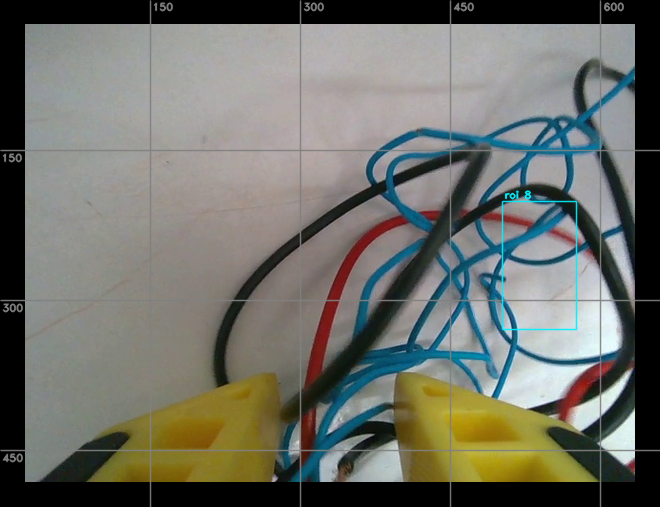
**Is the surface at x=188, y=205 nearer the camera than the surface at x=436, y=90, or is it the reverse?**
surface at x=188, y=205

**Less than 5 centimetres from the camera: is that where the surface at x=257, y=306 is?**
no

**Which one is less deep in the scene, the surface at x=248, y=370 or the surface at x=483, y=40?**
surface at x=248, y=370

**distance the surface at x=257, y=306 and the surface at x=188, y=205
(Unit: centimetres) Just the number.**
3.2

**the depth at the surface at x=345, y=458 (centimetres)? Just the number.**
10.7

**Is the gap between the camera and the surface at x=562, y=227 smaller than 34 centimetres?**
yes

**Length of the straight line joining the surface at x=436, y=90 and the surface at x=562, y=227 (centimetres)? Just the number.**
7.6

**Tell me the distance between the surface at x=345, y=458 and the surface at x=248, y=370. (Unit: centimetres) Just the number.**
3.8

